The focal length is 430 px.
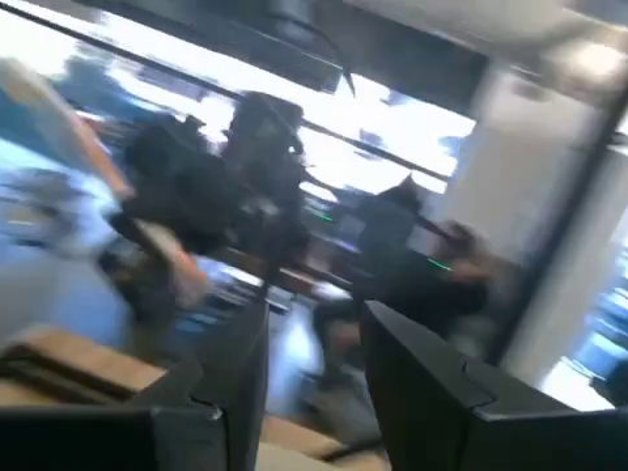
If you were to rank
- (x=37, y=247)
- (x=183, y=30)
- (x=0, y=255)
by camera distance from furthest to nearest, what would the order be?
(x=183, y=30) → (x=37, y=247) → (x=0, y=255)

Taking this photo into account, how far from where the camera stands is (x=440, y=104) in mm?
4603

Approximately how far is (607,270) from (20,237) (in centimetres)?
513.6

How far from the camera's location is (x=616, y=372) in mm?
4234

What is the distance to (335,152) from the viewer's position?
15.166ft

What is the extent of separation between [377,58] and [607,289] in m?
3.23

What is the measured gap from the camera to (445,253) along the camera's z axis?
2.36 m

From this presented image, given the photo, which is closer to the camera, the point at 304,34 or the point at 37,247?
the point at 37,247

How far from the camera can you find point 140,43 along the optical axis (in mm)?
4104

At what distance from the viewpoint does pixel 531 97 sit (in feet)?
14.59

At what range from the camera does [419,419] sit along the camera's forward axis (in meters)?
0.07

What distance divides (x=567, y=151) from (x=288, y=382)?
12.145 ft

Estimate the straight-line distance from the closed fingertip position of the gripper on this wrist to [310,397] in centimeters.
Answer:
256.5

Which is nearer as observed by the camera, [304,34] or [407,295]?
[407,295]

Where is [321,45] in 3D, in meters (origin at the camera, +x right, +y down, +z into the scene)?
(0.065, -1.990, 4.453)

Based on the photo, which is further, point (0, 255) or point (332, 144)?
point (332, 144)

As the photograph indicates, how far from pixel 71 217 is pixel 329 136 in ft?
8.77

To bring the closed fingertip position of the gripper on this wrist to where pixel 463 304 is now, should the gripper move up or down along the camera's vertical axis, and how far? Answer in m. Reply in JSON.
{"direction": "down", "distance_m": 0.338}

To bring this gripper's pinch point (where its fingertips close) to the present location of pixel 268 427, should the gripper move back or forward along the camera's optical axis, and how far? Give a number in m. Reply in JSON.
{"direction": "forward", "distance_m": 0.712}

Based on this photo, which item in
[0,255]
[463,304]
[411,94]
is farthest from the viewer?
[411,94]

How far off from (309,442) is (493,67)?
15.230ft

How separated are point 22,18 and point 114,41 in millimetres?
859

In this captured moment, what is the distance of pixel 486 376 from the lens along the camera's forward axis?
6.9 cm

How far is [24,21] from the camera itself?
3847mm

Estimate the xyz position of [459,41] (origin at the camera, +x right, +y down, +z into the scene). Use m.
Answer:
(1.503, -2.017, 4.514)

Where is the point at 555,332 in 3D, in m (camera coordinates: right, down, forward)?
(2.366, 0.964, 4.321)

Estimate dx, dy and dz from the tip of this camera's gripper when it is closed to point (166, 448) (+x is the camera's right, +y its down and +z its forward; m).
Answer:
(-0.014, -0.002, -0.075)
